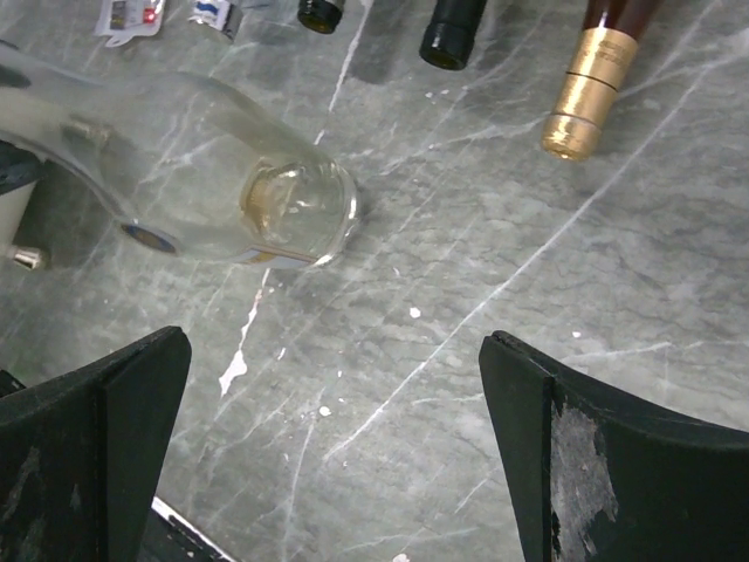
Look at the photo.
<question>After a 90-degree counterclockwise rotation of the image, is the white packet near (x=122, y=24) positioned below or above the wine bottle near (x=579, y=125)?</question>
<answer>below</answer>
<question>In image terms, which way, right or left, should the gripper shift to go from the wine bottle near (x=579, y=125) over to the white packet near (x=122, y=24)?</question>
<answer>left</answer>
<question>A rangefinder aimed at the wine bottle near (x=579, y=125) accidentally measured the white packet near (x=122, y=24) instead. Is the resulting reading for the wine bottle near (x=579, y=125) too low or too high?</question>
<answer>too high</answer>
